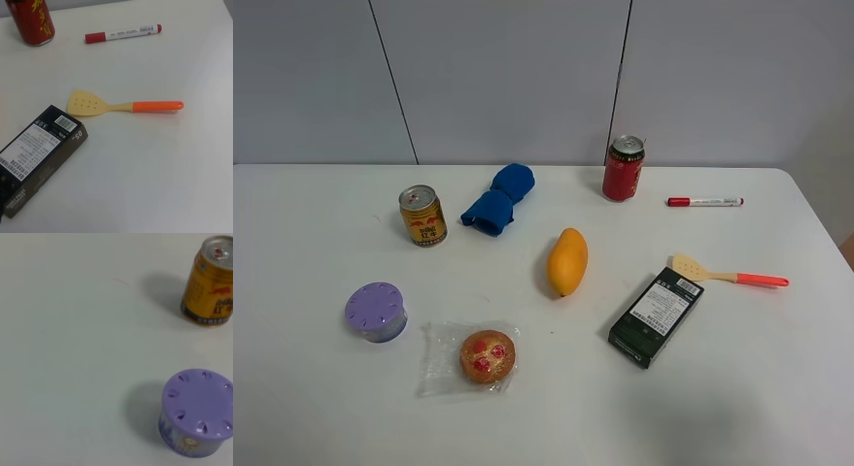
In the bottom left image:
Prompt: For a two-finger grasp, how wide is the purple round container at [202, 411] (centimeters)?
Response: Around 8.7 centimeters, I'd say.

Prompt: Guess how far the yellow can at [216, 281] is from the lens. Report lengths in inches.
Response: 18.5 inches.

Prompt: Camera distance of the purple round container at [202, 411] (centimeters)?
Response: It's 37.3 centimeters away.

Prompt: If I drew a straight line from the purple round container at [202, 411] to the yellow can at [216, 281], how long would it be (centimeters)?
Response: Roughly 17.3 centimeters in a straight line.

